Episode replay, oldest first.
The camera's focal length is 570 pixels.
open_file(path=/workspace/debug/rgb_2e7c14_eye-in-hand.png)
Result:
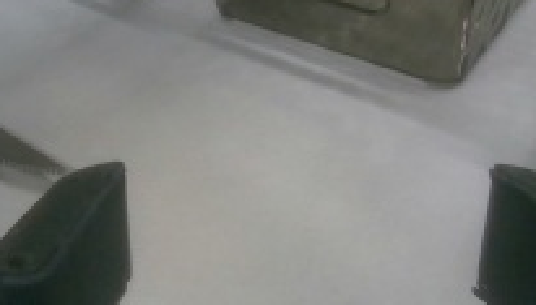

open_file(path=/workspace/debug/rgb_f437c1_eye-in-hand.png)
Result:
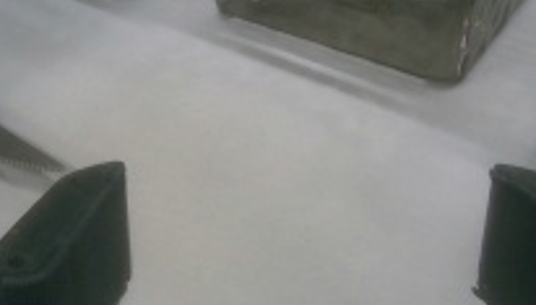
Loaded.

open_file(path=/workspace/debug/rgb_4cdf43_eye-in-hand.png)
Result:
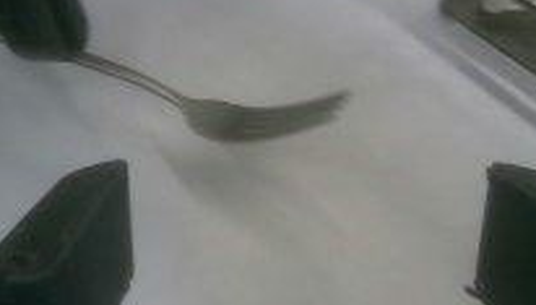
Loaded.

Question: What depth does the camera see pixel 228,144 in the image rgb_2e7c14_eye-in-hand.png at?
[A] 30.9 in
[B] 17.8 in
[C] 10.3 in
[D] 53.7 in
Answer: C

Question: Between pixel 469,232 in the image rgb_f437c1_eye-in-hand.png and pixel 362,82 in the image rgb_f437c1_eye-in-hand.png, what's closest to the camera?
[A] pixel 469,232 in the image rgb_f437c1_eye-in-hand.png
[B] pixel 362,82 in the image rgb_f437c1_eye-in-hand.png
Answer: A

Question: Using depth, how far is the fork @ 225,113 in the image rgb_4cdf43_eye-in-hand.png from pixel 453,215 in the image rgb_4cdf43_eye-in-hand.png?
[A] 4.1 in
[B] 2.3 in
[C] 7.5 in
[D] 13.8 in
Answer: A

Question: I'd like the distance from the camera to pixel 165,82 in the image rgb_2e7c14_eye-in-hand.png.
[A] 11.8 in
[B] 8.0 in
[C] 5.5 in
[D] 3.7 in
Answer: A

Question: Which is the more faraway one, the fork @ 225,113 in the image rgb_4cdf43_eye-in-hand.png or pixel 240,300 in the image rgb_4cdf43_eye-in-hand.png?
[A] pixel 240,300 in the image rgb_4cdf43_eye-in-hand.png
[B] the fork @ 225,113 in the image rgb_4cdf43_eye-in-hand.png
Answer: B

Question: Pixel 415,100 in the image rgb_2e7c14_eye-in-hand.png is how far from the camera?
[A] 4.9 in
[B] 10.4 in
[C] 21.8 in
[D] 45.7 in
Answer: B

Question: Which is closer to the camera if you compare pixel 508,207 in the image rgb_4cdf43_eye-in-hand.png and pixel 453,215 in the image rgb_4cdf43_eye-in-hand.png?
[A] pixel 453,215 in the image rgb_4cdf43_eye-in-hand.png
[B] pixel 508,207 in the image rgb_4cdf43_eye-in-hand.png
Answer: B

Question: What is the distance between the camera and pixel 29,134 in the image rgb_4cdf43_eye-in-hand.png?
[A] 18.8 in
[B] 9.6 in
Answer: B

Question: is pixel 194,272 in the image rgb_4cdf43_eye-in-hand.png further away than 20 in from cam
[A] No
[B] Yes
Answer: A

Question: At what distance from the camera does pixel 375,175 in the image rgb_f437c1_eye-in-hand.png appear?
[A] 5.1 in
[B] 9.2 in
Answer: B

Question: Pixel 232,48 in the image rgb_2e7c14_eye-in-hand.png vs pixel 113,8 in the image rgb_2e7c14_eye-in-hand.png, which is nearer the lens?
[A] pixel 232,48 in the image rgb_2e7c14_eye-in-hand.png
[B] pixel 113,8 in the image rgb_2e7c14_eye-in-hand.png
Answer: A

